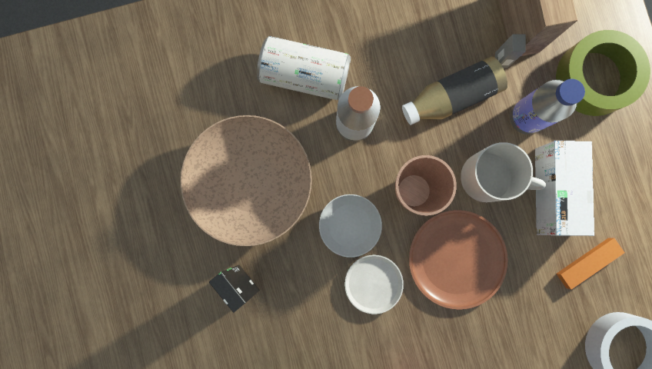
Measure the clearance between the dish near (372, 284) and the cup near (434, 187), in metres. approximately 0.08 meters
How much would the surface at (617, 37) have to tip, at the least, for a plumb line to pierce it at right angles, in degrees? approximately 0°
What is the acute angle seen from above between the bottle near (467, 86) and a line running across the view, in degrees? approximately 25°
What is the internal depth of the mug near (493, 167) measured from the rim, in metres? approximately 0.08 meters
